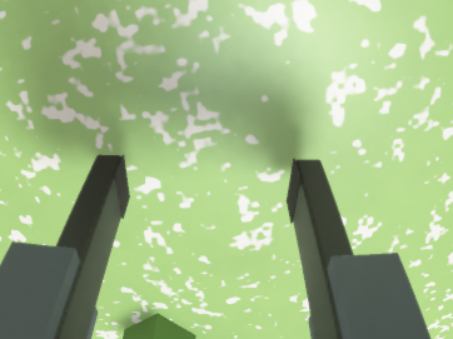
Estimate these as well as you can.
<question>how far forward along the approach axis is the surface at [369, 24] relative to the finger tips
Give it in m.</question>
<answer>0.020 metres in the pointing direction.</answer>
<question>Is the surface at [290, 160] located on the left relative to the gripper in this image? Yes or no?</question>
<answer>no</answer>
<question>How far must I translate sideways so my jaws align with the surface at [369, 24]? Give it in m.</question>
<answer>Just about 0.065 metres to the right.</answer>
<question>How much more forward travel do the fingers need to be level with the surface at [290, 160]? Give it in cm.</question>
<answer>Close to 1.8 centimetres.</answer>
